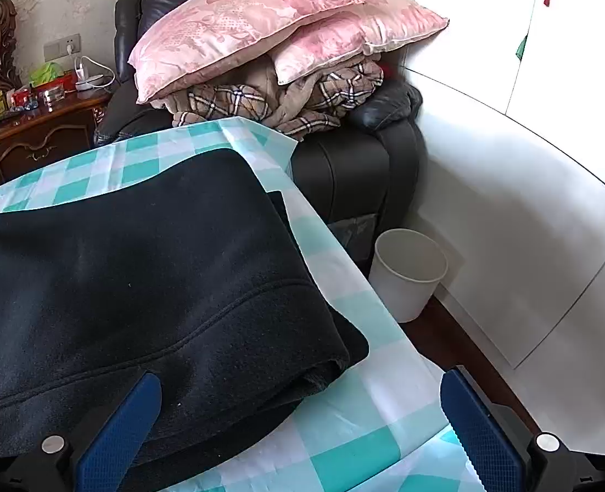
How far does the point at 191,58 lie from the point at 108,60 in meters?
0.906

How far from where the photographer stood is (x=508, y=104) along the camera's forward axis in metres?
0.671

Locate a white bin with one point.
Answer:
[408, 276]

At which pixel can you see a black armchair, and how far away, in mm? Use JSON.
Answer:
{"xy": [356, 172], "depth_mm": 867}

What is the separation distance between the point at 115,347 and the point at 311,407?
0.430 ft

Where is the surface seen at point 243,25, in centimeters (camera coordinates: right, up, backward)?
(-13.0, 49.7, -63.4)

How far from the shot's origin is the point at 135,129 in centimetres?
65.7

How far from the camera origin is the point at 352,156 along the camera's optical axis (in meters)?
0.860

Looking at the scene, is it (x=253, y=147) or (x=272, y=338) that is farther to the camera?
(x=253, y=147)

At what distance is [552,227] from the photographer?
25.51 inches

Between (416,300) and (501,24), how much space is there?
81.1 cm

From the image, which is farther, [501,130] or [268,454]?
[501,130]

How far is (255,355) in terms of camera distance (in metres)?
0.148

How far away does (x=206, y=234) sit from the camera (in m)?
0.226

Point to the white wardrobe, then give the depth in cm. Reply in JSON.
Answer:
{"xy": [576, 188], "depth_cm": 56.5}

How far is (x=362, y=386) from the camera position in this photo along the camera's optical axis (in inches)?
8.73

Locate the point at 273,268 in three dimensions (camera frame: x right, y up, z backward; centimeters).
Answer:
(-1.6, -1.2, -18.9)

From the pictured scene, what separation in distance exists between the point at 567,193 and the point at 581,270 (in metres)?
0.181

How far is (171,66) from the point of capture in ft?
2.040

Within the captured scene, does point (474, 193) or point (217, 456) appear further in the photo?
point (474, 193)
